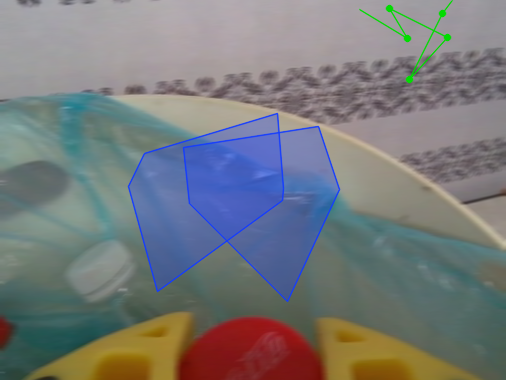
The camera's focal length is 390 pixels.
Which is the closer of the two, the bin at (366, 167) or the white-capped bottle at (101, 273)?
the bin
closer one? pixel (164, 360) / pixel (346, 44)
pixel (164, 360)
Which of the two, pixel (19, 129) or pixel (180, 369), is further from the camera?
pixel (19, 129)
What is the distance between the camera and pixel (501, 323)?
4.8 inches
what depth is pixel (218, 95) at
13.9 inches
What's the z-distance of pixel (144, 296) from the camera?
8.5 inches
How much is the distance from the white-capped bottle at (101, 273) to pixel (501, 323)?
7.0 inches
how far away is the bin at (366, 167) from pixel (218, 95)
8.7 inches
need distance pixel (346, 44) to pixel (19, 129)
11.5 inches
